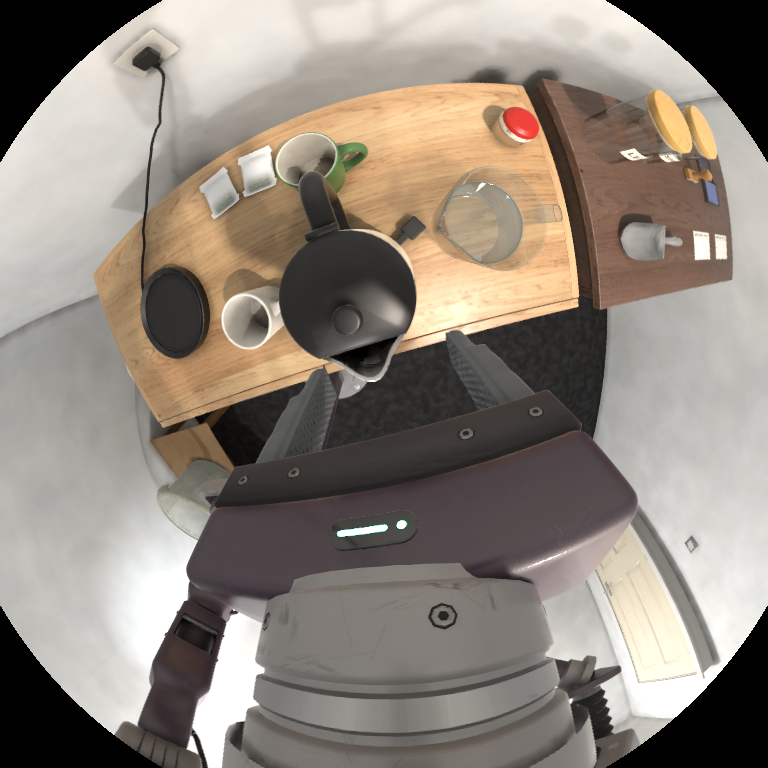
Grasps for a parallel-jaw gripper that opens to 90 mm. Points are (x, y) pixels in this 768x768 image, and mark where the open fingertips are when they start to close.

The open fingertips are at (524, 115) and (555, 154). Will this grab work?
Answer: No

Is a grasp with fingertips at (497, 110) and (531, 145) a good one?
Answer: Yes

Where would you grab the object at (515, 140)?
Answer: [[495, 110], [532, 146]]

